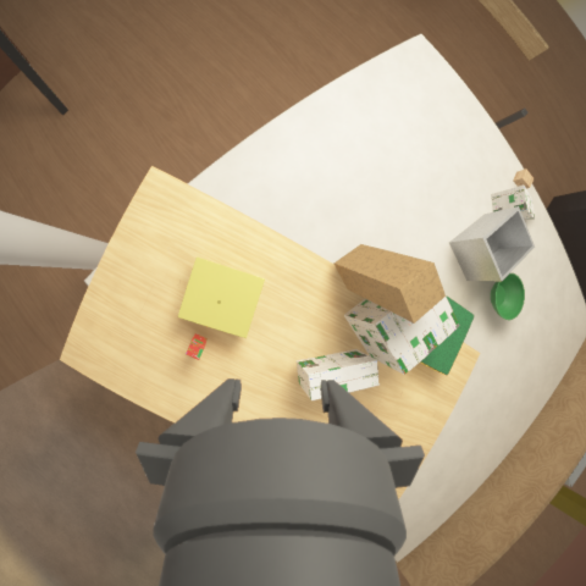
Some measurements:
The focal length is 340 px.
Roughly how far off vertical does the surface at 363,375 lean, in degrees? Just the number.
90
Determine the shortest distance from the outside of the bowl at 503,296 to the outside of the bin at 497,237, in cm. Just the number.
2.3
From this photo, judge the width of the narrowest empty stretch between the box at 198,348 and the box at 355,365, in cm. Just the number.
13.2
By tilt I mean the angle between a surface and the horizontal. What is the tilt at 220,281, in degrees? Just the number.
0
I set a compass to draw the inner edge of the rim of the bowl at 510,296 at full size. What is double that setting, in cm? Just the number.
8.1
